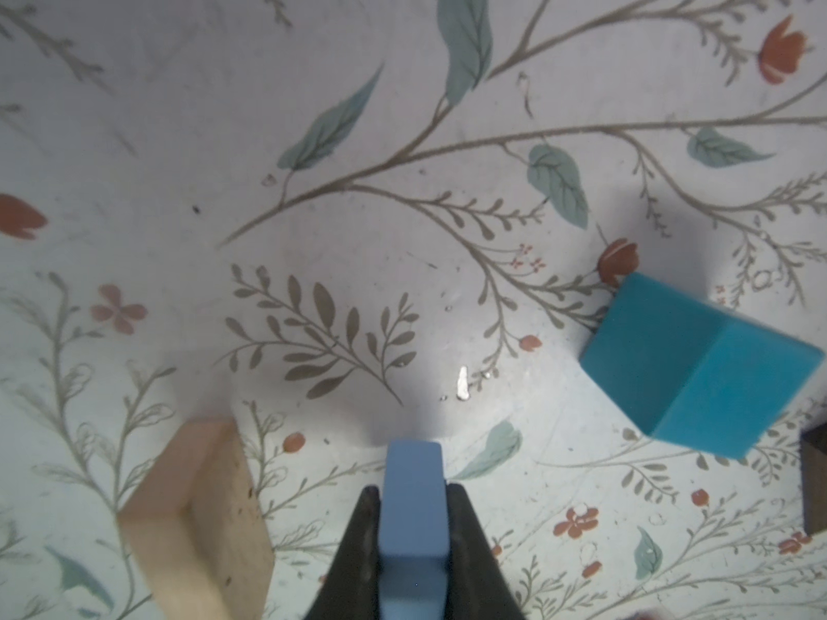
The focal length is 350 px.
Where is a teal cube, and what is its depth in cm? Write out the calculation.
Position in the image: (698, 373)
Endpoints: (667, 440), (723, 308)
Span in the image = √((723 - 667)² + (440 - 308)²) = 143 px
Real span ≈ 3.0 cm
Distance from the camera = focal length × real span / span in the image = 350 × 3.0 / 143 = 7.3 cm
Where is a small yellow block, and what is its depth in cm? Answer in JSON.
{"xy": [192, 524], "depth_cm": 7.8}
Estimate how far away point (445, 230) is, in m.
0.086
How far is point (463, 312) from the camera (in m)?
0.095
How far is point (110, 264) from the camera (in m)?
0.082
